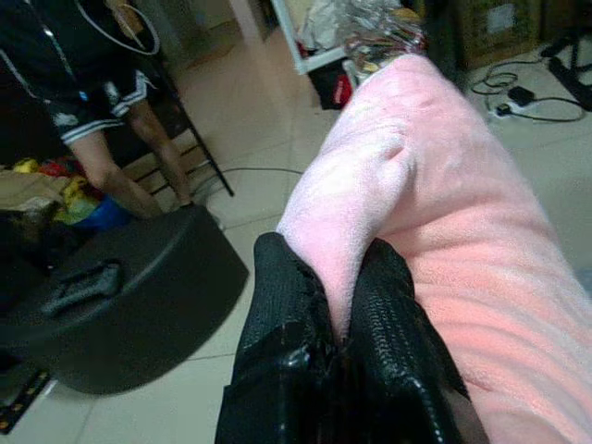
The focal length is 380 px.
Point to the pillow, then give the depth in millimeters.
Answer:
(443, 231), 116 millimeters

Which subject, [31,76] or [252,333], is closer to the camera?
[252,333]

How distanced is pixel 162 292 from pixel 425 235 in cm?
93.5

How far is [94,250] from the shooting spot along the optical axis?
1068 mm

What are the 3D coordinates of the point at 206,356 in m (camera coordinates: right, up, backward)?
(-0.252, -0.387, -1.059)

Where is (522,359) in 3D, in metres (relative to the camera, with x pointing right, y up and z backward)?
(0.052, -0.032, -0.087)

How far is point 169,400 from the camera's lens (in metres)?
1.005

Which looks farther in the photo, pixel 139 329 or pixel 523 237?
pixel 139 329

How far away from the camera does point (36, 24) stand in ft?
3.213

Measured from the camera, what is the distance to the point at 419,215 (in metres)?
0.113

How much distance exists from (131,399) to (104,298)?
0.350m

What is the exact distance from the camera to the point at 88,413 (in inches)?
42.49

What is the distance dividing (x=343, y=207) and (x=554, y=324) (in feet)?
0.218

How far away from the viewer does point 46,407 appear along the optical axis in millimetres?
1157

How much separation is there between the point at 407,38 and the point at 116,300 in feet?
4.007

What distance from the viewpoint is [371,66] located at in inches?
53.70

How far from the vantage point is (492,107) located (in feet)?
4.436

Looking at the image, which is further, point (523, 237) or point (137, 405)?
point (137, 405)
